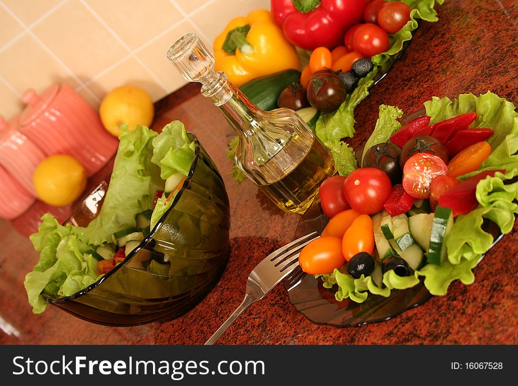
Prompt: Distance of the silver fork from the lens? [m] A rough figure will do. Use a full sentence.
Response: The z-distance from the camera to the silver fork is 0.67 m.

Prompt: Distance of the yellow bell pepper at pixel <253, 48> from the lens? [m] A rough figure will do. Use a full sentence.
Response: The z-distance from the camera to the yellow bell pepper at pixel <253, 48> is 0.97 m.

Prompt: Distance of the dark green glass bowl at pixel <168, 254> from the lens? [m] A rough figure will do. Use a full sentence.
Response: The z-distance from the camera to the dark green glass bowl at pixel <168, 254> is 0.66 m.

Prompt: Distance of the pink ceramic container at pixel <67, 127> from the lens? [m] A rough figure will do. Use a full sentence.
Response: The z-distance from the camera to the pink ceramic container at pixel <67, 127> is 1.10 m.

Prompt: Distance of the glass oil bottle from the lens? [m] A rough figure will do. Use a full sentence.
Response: The z-distance from the camera to the glass oil bottle is 0.71 m.

